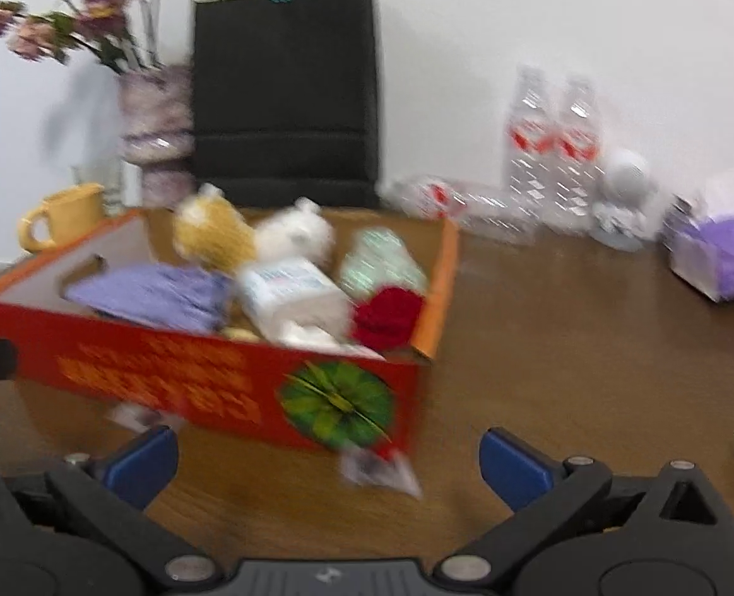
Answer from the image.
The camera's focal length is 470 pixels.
**In this picture, how far from the camera is the spot at pixel column 615, row 566? (in metres) Return JSON.**
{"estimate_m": 0.051}

**From this vantage point, how far off is the spot at pixel column 414, row 456? (in metres) Return JSON.**
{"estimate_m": 0.248}

**Tell me the distance from the camera to the spot at pixel column 338, row 468. (in metres) Return JSON.**
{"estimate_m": 0.238}

**Order the spot at pixel column 425, row 334 and the spot at pixel column 26, row 229 by distance to the camera: which is closest? Return JSON.**
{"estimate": "spot at pixel column 425, row 334"}

**how far is the spot at pixel column 414, row 456 from the spot at pixel column 206, row 317 in real life
(in metres) Return JSON.**
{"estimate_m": 0.180}

